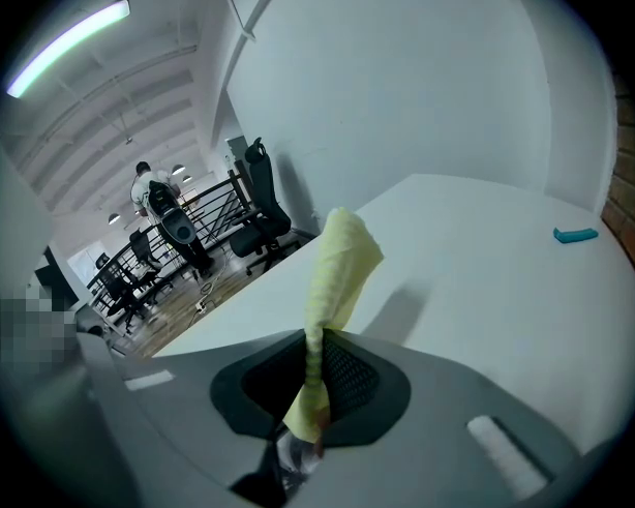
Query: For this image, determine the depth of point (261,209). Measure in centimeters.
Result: 107.9 cm.
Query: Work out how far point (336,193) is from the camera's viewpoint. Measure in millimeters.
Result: 1027 mm.
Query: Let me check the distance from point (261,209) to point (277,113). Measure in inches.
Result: 32.2 in.
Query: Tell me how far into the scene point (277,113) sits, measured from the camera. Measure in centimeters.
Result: 97.8 cm.
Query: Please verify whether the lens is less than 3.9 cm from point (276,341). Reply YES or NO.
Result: NO.
